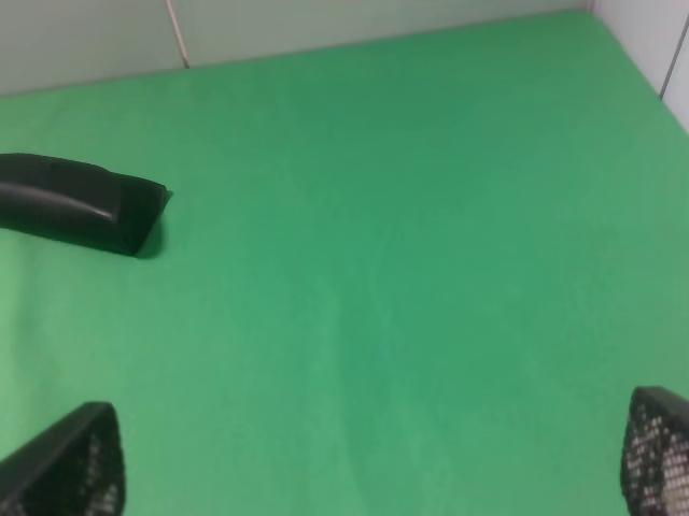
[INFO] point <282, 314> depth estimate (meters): 0.459
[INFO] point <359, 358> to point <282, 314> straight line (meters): 0.066
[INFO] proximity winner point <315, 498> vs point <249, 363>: point <315, 498>
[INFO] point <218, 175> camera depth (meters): 0.561
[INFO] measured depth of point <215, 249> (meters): 0.503
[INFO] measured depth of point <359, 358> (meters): 0.432
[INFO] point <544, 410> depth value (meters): 0.398
